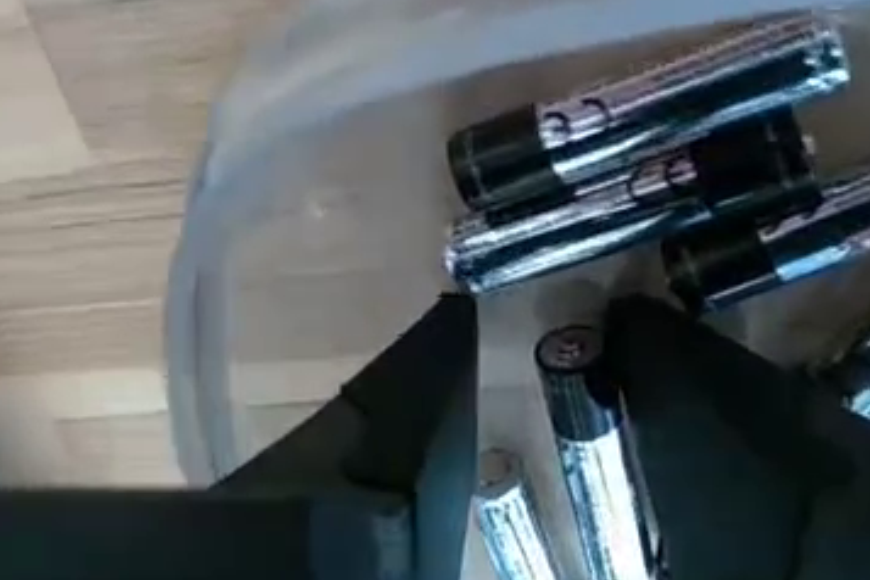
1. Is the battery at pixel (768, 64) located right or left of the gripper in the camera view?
Right
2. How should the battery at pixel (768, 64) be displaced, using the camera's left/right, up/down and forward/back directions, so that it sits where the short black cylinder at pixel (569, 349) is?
Left by 0.019 m; down by 0.033 m; forward by 0.019 m
